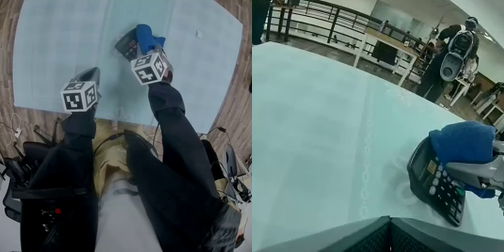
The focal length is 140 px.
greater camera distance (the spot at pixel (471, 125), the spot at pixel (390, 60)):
the spot at pixel (390, 60)
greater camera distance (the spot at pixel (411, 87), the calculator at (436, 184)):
the spot at pixel (411, 87)
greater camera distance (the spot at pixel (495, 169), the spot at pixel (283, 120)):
the spot at pixel (283, 120)
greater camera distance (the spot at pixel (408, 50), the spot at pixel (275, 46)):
the spot at pixel (408, 50)
